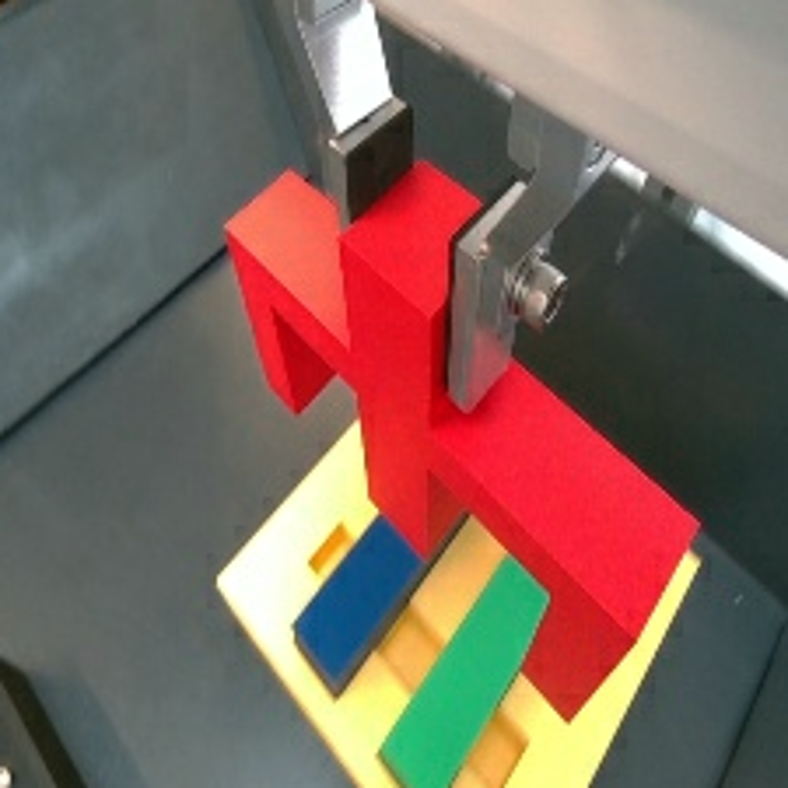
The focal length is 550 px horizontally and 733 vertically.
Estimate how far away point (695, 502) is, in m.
0.43
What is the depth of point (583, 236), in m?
0.39
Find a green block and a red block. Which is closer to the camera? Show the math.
Green block: pixel (439, 730), depth ≈ 29.4 cm
Red block: pixel (597, 534), depth ≈ 13.1 cm
Comparison: 13.1 < 29.4
Answer: red block
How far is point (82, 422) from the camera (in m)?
0.46
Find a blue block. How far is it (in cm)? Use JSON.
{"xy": [351, 614], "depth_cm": 31.8}
